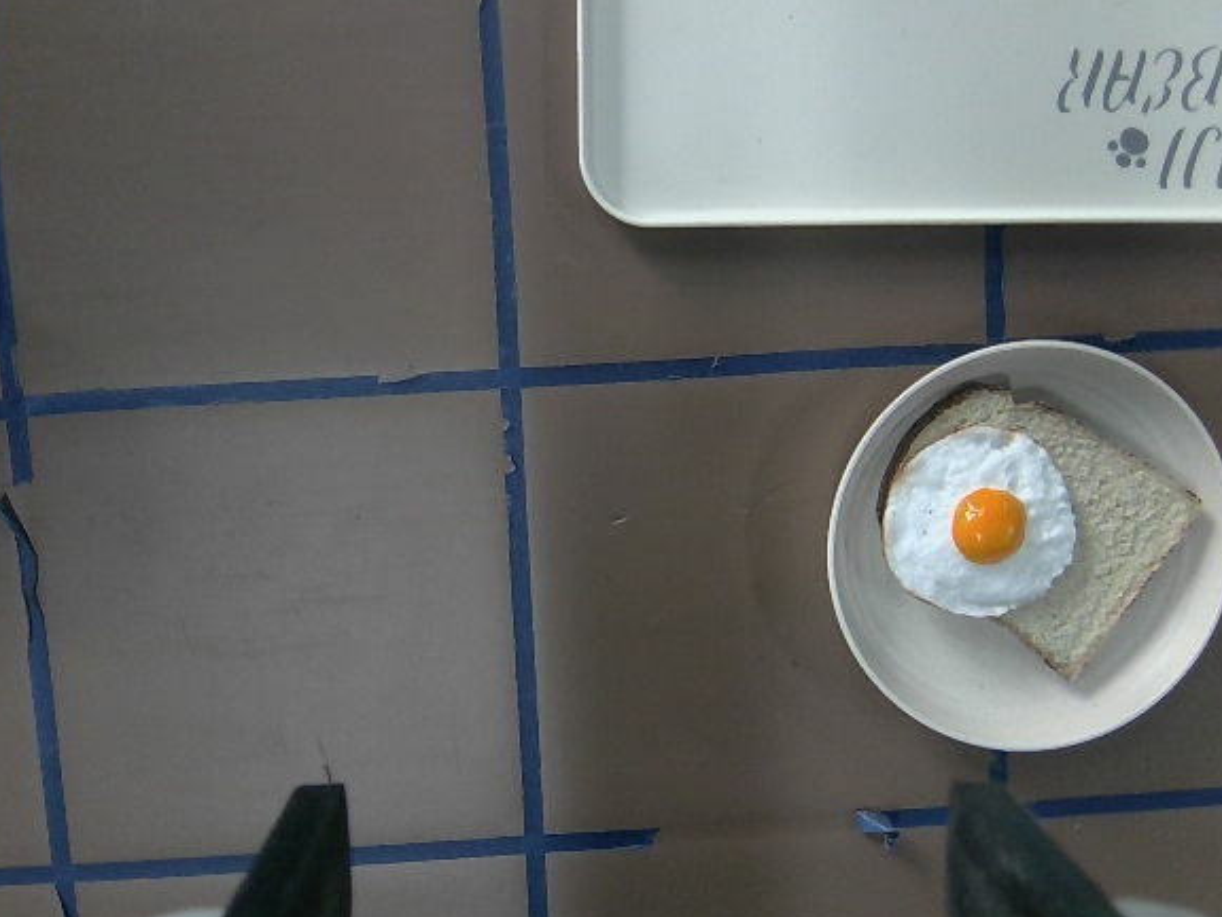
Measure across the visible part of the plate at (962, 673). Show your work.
Physical span ≈ 19.5 cm
Edge pixels: (885, 692), (1179, 398)
Apparent span = √((1179 - 885)² + (692 - 398)²) = 416 px
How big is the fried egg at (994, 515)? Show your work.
Physical span ≈ 9.1 cm
Edge pixels: (891, 568), (1063, 481)
Apparent span = √((1063 - 891)² + (568 - 481)²) = 193 px
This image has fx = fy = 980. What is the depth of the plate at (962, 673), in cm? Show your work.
Depth = focal length · physical span / apparent span = 980 · 19.5 / 416 = 45.9 cm
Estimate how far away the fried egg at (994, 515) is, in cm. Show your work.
Depth = focal length · physical span / apparent span = 980 · 9.1 / 193 = 46.2 cm
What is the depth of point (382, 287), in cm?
47.8
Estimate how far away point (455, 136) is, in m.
0.472
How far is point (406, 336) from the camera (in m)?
0.480
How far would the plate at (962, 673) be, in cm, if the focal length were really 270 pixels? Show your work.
Depth = focal length · physical span / apparent span = 270 · 19.5 / 416 = 12.7 cm
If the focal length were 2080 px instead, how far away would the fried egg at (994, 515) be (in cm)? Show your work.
Depth = focal length · physical span / apparent span = 2080 · 9.1 / 193 = 98.1 cm
